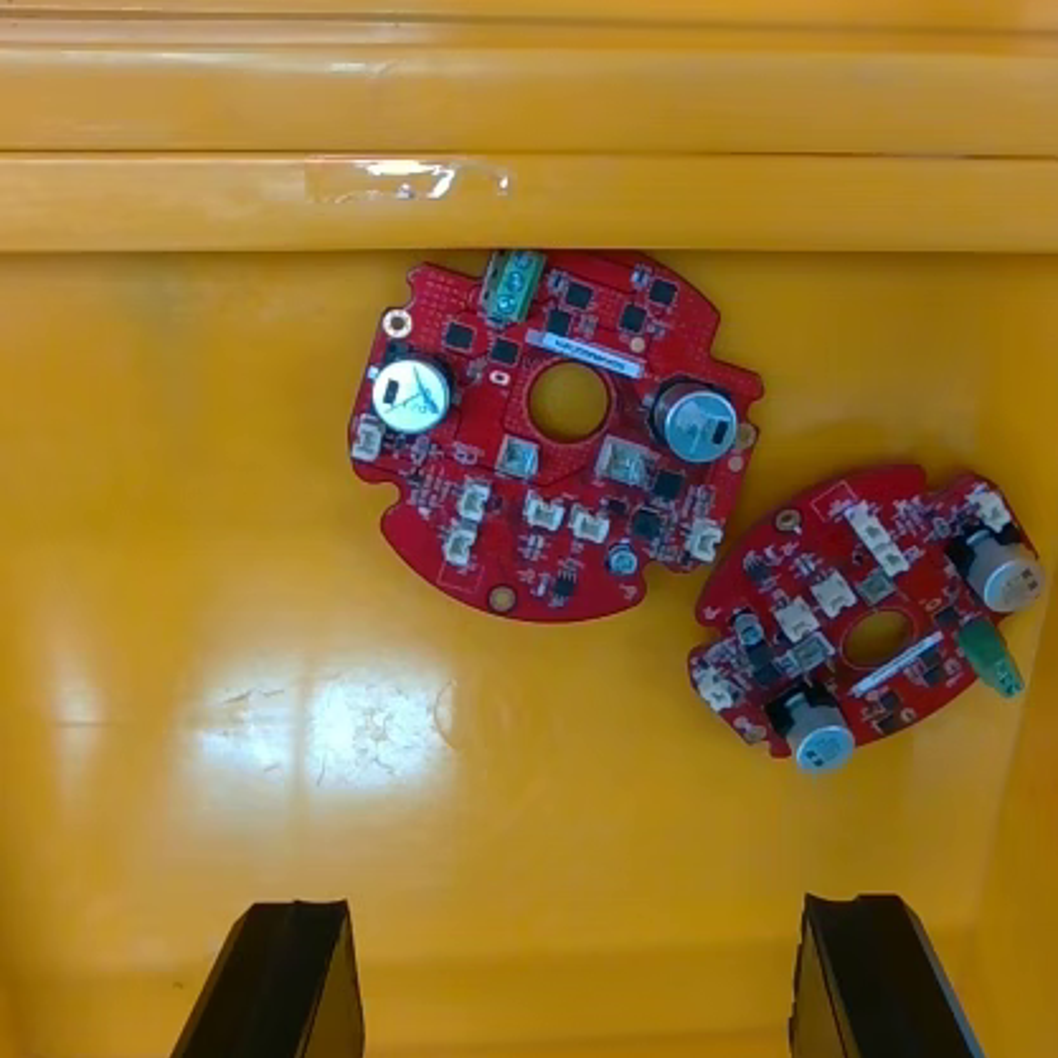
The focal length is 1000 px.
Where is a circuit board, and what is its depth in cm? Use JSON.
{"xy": [442, 397], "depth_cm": 21.3}
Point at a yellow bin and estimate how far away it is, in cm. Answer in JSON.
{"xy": [894, 222], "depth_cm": 16.2}
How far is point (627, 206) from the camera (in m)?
0.158
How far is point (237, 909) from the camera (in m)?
0.294
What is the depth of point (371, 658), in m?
0.262
